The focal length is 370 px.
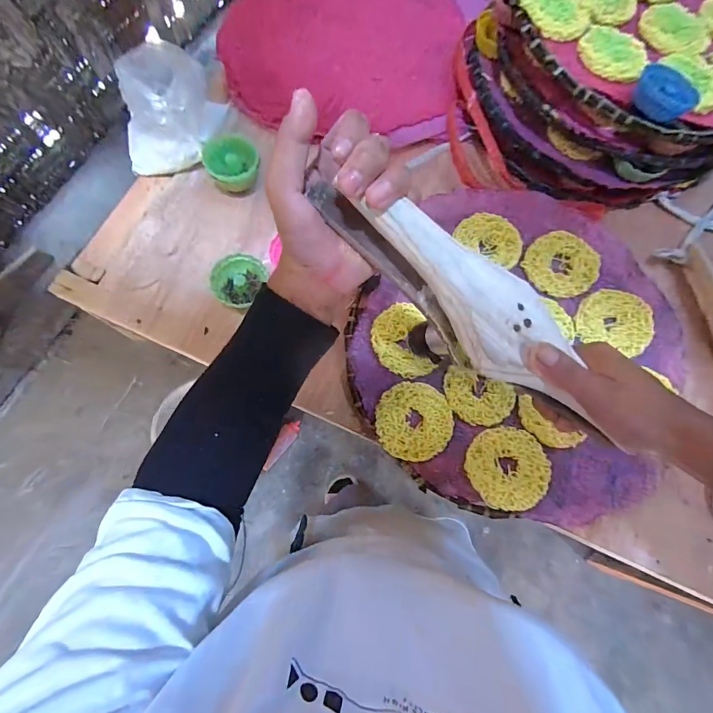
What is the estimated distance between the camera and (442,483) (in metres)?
0.369

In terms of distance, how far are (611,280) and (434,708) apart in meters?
0.436

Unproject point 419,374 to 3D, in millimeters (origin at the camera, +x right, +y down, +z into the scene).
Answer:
(67, 19, 395)

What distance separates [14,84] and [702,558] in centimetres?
96.7

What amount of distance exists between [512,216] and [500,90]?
16.5 centimetres

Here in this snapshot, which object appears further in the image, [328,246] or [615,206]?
[615,206]

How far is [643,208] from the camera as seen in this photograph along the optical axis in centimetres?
47.3

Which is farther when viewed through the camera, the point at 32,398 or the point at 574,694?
the point at 32,398

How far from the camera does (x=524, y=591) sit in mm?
1145

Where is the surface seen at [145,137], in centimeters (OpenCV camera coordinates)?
(-24.0, -24.9, 42.3)

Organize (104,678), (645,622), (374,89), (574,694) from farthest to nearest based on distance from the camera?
(645,622) → (374,89) → (574,694) → (104,678)

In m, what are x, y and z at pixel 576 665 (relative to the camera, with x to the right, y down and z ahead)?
(0.135, 0.189, 0.227)

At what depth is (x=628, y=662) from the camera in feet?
3.693

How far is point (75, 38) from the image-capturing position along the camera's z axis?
1.689ft

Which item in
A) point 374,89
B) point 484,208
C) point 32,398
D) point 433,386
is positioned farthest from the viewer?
point 32,398

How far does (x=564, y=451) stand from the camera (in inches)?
14.89

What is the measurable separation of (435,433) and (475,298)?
0.602 ft

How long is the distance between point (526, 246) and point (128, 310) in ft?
1.502

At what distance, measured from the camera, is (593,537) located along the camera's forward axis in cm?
36.6

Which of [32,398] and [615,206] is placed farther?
[32,398]

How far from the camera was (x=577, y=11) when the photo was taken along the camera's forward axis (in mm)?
411

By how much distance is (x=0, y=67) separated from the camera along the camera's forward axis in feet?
1.516

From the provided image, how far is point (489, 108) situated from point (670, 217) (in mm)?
265
